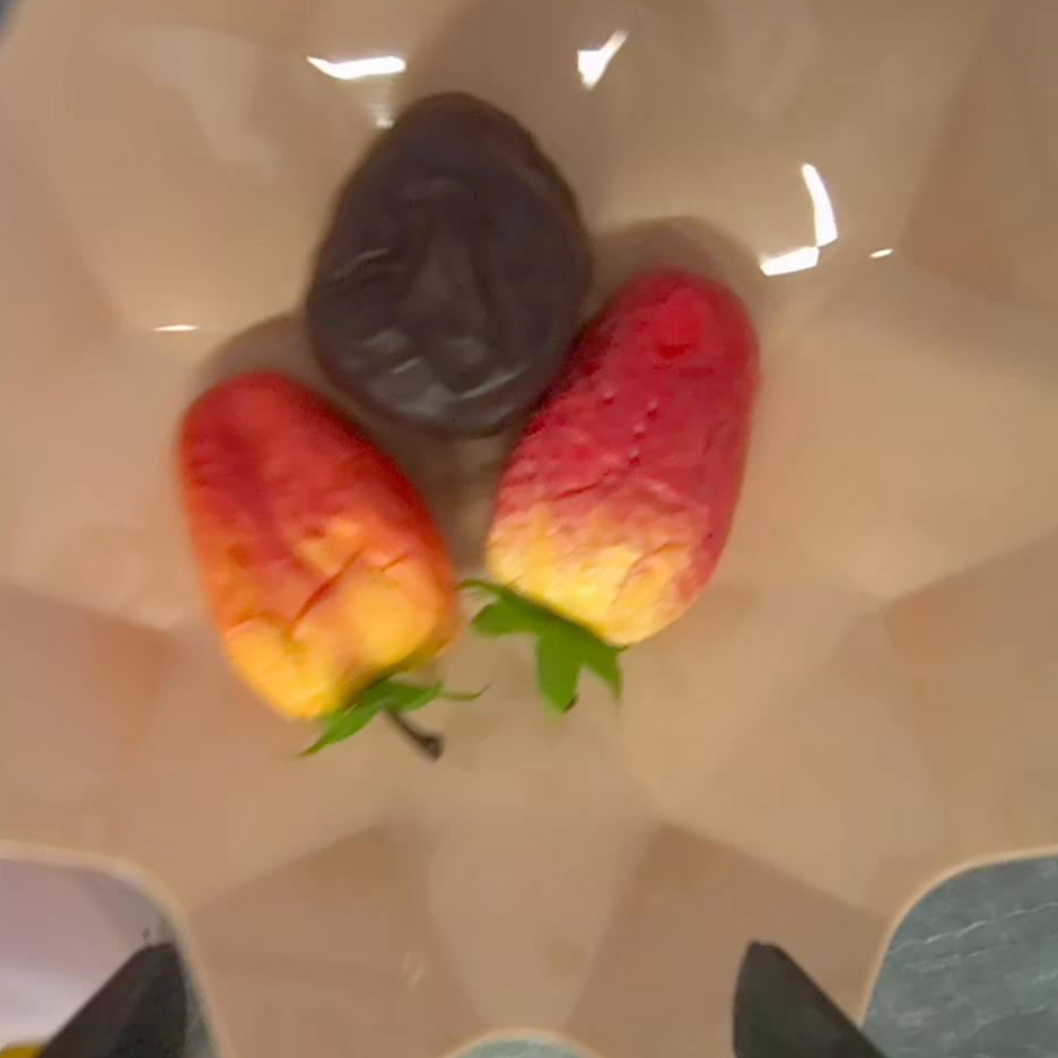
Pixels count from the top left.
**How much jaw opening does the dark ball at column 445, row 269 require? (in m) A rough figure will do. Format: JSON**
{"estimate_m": 0.05}

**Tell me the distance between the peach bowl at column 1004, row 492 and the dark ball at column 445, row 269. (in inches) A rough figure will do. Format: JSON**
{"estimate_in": 5}

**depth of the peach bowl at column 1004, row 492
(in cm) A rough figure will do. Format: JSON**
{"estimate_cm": 15}

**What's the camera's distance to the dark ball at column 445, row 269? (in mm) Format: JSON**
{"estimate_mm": 133}

